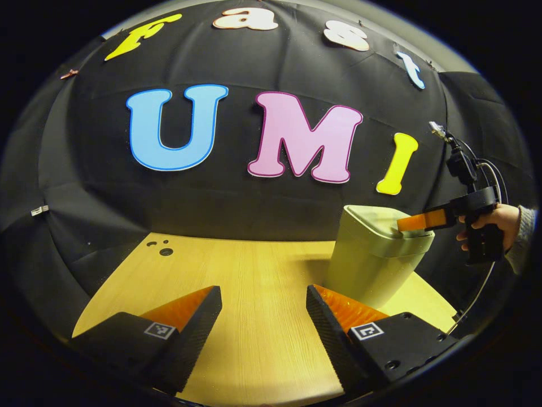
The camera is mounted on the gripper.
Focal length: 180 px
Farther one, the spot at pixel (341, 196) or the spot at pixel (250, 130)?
The spot at pixel (341, 196).
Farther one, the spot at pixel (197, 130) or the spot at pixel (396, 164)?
The spot at pixel (396, 164).
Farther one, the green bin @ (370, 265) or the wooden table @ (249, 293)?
The wooden table.
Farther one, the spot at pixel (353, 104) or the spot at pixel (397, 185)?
The spot at pixel (397, 185).
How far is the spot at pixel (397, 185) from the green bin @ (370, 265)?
Approximately 0.503 m.
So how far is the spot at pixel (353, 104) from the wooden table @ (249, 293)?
Approximately 0.752 m.
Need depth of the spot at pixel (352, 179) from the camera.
Approximately 0.591 m.
